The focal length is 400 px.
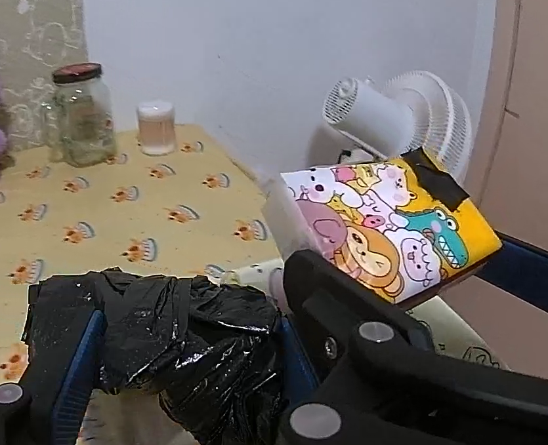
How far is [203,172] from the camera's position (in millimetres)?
532

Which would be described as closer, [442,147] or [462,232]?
[462,232]

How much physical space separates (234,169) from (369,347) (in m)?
0.49

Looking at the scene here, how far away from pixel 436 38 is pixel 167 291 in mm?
1022

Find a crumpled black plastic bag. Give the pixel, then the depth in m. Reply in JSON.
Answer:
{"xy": [184, 352], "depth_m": 0.102}

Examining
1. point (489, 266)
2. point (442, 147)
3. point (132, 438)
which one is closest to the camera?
point (489, 266)

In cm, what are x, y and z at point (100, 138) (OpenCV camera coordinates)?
(-24.1, -11.9, 52.2)

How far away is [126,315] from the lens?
104mm

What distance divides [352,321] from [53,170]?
0.55 meters

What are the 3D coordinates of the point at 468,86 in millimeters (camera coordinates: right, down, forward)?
(573, -372, 1018)

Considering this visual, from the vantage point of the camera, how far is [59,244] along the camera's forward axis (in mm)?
377

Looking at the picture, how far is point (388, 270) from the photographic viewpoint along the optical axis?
0.360 ft

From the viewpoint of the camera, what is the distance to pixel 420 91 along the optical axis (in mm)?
704

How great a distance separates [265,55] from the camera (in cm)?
70.6

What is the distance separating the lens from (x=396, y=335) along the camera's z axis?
74mm

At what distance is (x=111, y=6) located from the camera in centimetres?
52.8

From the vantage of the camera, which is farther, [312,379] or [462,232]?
[462,232]

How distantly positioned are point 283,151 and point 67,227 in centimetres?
52.3
